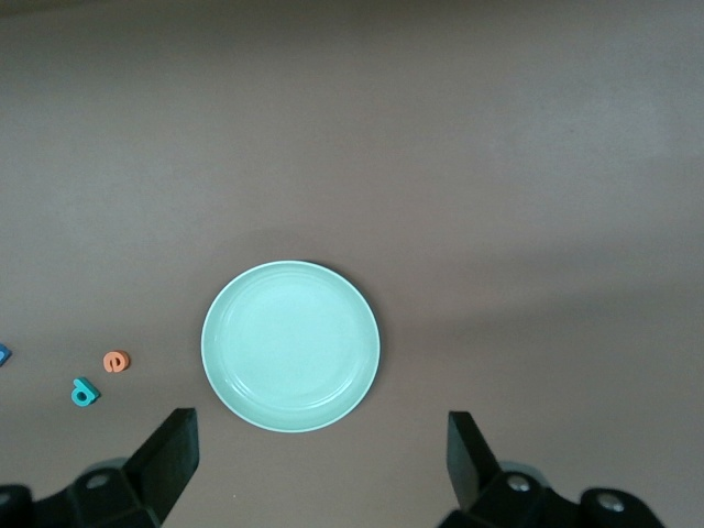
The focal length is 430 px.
Would the green plate at column 292, row 347 remain out ahead of the end effector after it moves 30 inches forward? True or false? Answer: false
What's the left-right separation from the fingertips to the green plate at column 292, row 347, in inches? A rough figure will do. Positive means right. Answer: -2
